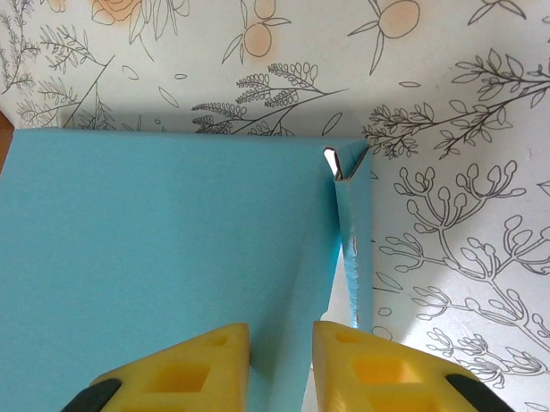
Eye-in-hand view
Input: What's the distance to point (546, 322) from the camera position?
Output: 11.2 centimetres
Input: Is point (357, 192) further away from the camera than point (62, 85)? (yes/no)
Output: no
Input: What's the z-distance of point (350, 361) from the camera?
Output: 6.9 centimetres
